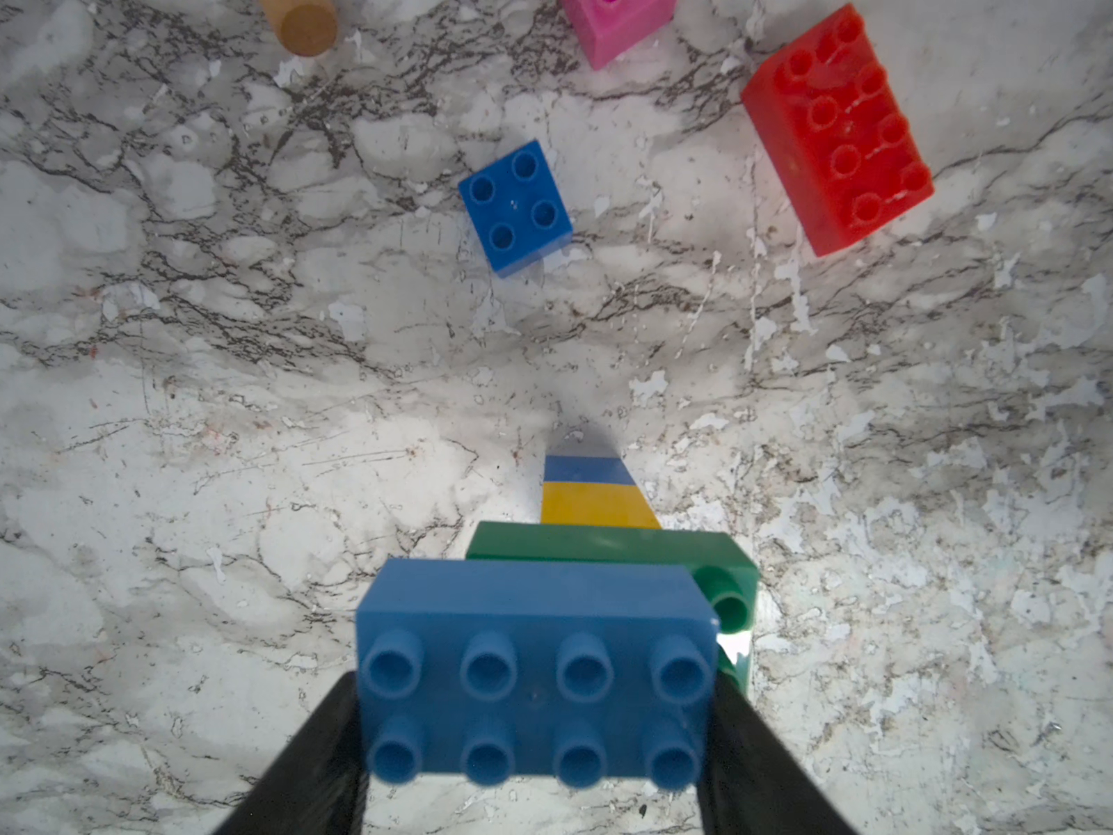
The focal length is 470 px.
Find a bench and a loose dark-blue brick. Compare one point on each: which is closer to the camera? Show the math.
Bench: pixel (138, 434), depth ~ 20.7 cm
Loose dark-blue brick: pixel (516, 207), depth ~ 16.1 cm
Comparison: 16.1 < 20.7
Closer to the camera: loose dark-blue brick
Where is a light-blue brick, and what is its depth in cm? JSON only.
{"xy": [534, 673], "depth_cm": 8.0}
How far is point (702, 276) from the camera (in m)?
0.181
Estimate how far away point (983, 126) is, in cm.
16.6
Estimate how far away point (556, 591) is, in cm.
8.5
